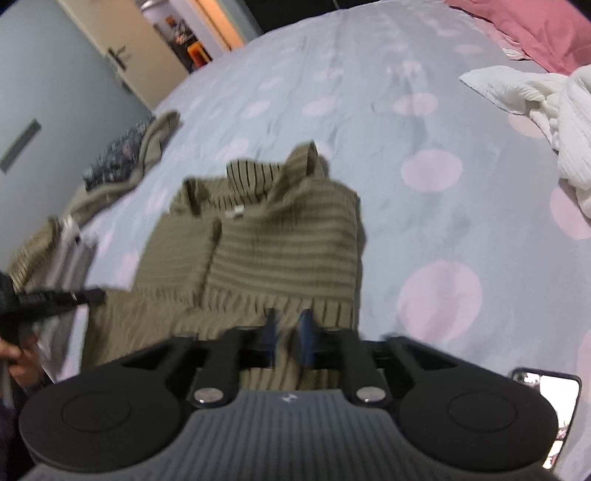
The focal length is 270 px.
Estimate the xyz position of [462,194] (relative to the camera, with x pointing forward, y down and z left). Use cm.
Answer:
(24.3, -5.6, -17.3)

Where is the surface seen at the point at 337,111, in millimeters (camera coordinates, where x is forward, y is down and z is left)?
(421, -231, -72)

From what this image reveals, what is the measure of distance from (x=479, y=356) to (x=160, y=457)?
0.215 metres

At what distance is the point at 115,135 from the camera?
1777 mm

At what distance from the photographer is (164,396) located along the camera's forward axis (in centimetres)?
5.2

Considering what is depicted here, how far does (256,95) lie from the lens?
0.622 metres

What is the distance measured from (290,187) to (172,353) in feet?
0.859

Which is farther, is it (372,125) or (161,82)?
(161,82)

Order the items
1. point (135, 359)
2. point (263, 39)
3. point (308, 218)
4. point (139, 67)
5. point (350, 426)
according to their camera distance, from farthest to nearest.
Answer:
1. point (139, 67)
2. point (263, 39)
3. point (308, 218)
4. point (135, 359)
5. point (350, 426)

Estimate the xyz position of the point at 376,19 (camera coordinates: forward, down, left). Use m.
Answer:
(0.725, -0.849, -0.306)

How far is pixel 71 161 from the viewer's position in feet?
4.714

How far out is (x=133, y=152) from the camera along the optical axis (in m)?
0.613

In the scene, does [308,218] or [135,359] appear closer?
[135,359]

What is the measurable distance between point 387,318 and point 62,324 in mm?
633

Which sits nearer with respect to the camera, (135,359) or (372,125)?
(135,359)

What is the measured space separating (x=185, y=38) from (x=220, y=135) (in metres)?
4.202

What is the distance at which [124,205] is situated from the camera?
599 millimetres

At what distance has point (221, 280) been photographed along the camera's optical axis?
28.1 centimetres

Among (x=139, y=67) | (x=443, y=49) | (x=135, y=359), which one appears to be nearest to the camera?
(x=135, y=359)

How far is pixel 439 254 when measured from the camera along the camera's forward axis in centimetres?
22.4

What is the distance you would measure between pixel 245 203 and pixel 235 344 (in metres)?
0.296

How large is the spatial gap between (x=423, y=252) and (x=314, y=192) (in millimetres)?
113

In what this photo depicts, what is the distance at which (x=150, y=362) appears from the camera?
70 mm
